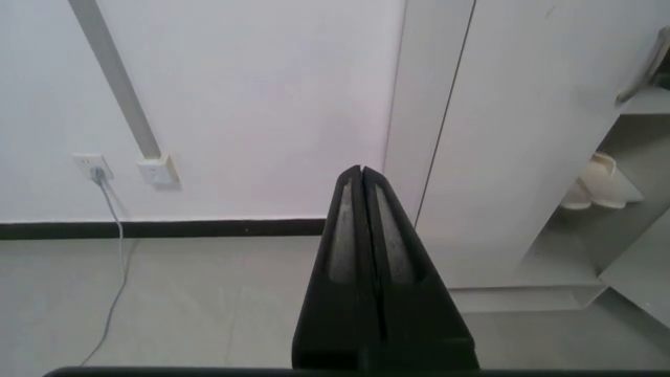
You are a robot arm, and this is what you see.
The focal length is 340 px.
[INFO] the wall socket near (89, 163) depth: 87.8 centimetres
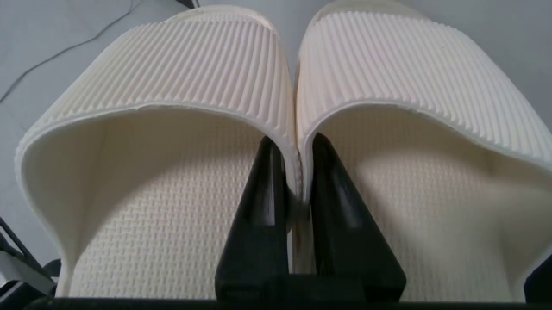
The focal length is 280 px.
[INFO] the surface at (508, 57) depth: 21.2 centimetres
